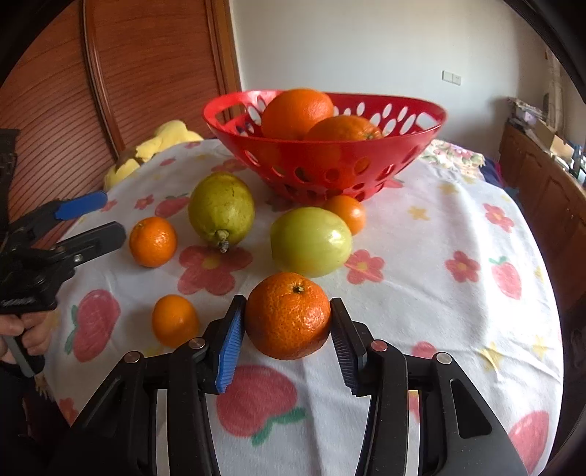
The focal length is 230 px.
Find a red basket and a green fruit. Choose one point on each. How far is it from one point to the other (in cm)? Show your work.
Red basket: pixel (308, 172), depth ≈ 15.4 cm
Green fruit: pixel (310, 238), depth ≈ 13.4 cm
Gap across the image ≈ 4.7 cm
Depth gap = 15.4 - 13.4 = 2.0 cm
Straight-line distance = sqrt(gap across the image^2 + depth gap^2) = sqrt(4.7^2 + 2.0^2) = 5.1 cm
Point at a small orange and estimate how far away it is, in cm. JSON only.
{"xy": [288, 311], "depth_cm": 9.5}
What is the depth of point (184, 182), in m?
0.291
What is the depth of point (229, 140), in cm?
15.1
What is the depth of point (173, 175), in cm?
31.3
